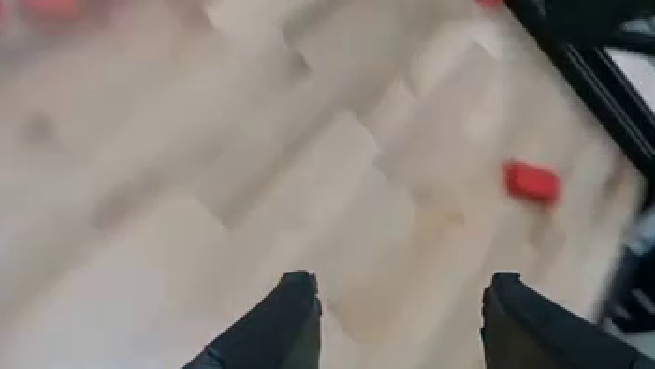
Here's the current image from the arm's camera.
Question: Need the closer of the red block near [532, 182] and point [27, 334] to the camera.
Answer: Point [27, 334]

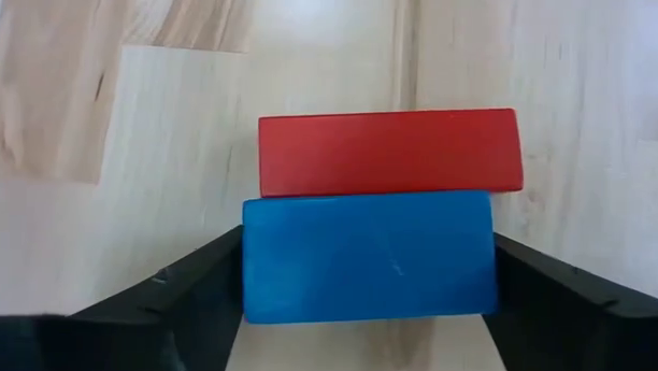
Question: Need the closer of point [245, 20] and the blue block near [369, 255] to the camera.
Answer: The blue block near [369, 255]

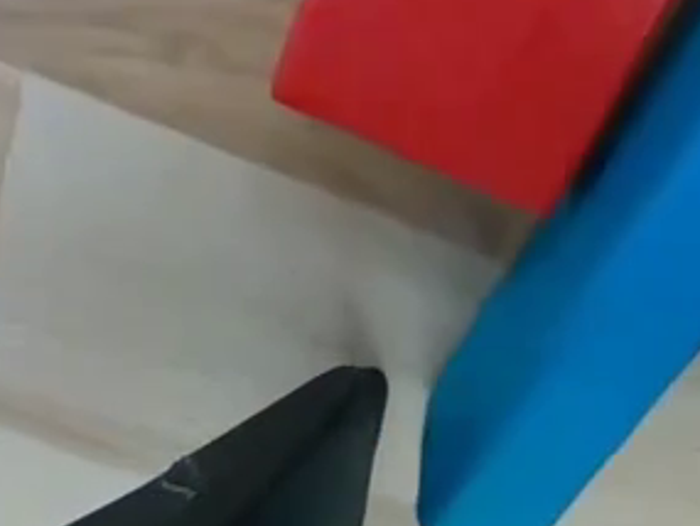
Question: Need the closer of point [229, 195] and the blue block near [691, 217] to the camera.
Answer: The blue block near [691, 217]

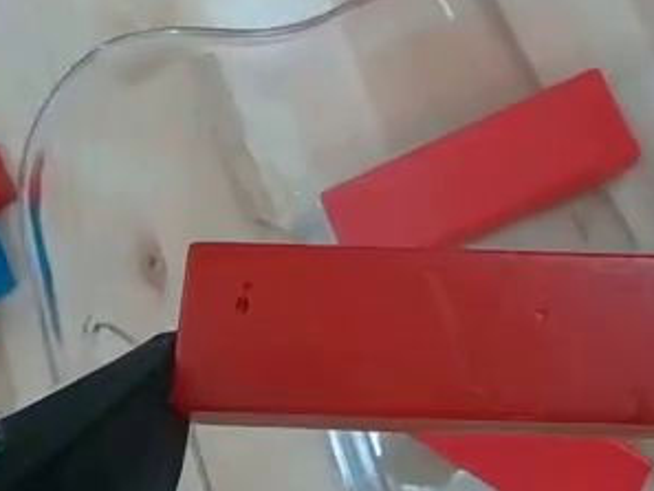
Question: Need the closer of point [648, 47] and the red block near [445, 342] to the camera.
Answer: The red block near [445, 342]

